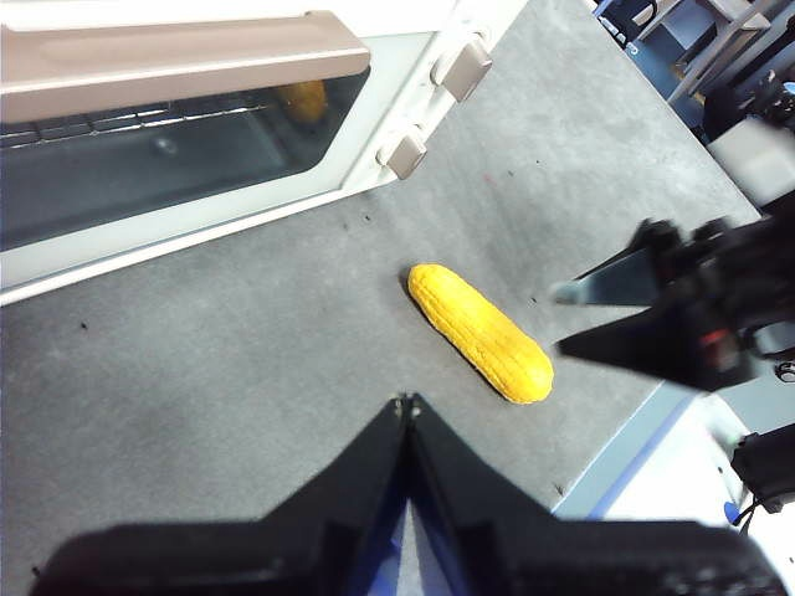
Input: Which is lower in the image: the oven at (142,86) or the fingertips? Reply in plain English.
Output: The fingertips are lower in the image.
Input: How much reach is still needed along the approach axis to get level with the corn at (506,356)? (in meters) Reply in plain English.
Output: The remaining forward travel before the fingers are even with the corn at (506,356) is 0.261 meters.
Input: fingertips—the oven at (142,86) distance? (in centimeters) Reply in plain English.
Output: The distance from the fingertips to the oven at (142,86) is 13.0 centimeters.
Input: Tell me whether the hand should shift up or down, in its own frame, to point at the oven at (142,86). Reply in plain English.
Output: In the end effector's frame, the vertical direction toward the oven at (142,86) is up.
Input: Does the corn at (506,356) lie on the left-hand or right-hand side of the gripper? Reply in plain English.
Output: Relative to the gripper, the corn at (506,356) is on the right.
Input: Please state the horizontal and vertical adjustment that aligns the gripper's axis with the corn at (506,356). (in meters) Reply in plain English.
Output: In the gripper's frame, pointing the fingers straight at the corn at (506,356) calls for a shift of 0.070 meters to the right and 0.110 meters down.
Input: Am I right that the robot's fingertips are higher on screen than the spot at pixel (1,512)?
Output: Yes.
